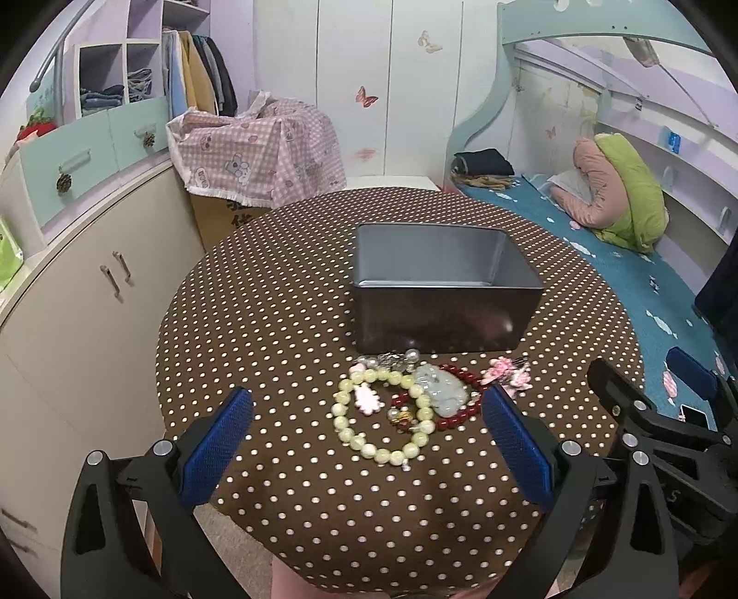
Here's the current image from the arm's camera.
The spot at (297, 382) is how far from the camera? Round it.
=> The spot at (297, 382) sits about 21 centimetres away.
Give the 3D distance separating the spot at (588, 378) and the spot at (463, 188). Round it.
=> That's roughly 150 centimetres.
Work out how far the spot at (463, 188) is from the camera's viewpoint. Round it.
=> 140 centimetres or so.
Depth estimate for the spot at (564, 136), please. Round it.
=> Close to 135 centimetres.
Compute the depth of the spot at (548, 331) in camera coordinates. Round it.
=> Looks like 24 centimetres.
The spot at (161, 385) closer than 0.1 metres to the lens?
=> no
